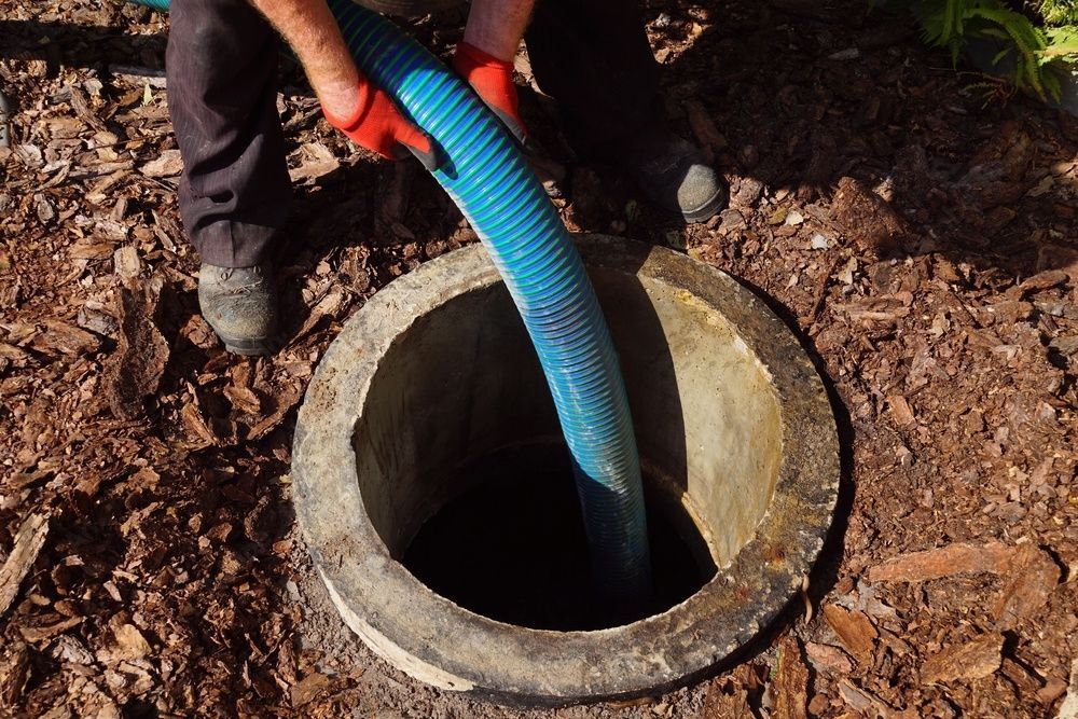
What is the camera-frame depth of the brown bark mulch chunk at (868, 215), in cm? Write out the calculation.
Edge pixels: (834, 190), (903, 238)
Physical size across the line of sight ≈ 27.0 cm
Apparent size = √((903 − 834)² + (238 − 190)²) = 84 px
Focal length ≈ 930 px
Depth = focal length × physical size / apparent size = 930 × 27.0 / 84 = 298.9 cm
